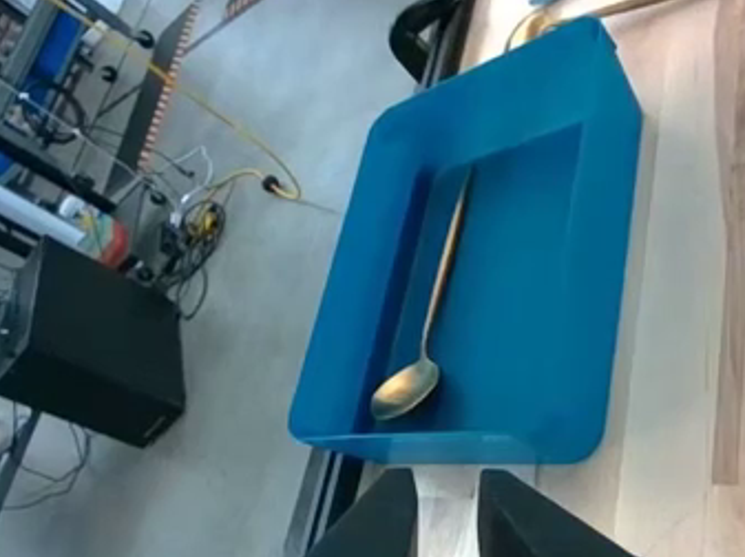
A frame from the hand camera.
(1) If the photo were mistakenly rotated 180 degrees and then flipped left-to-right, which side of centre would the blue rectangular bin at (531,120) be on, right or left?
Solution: right
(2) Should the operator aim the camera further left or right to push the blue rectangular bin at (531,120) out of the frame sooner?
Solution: left
